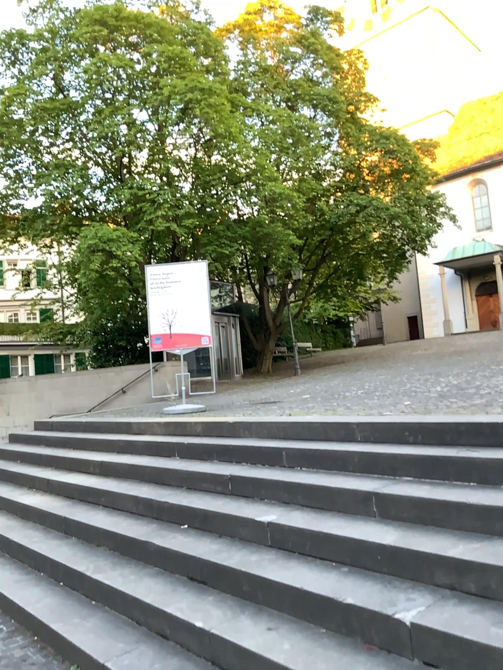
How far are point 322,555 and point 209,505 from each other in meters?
1.09

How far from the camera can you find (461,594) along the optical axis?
2.29 m

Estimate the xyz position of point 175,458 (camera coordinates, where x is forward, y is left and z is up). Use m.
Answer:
(4.82, 0.65, -1.13)

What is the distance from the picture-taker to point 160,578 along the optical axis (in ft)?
10.8

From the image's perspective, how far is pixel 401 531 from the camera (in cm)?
271

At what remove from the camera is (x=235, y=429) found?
4.73 meters

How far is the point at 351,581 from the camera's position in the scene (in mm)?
2547

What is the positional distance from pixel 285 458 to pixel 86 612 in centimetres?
161

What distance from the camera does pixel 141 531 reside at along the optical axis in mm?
3889

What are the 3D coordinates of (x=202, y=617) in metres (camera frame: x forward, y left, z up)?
(2.69, 0.24, -1.40)

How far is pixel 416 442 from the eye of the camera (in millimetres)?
3459

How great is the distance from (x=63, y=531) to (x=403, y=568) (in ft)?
9.58

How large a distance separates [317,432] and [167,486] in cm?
127

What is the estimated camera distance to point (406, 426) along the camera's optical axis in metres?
3.59

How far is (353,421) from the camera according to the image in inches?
153

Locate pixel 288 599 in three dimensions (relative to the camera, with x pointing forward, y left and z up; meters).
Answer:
(2.63, -0.18, -1.28)
